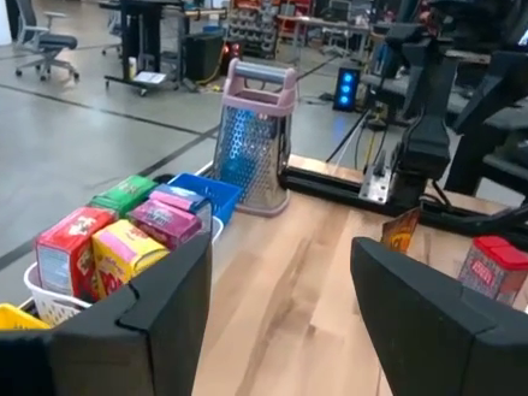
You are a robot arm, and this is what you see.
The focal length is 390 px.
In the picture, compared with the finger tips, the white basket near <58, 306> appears lower.
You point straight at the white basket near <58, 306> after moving 19 centimetres left and 17 centimetres down.
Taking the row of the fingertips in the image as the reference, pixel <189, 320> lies below it.
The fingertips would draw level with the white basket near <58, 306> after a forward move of 20 centimetres.
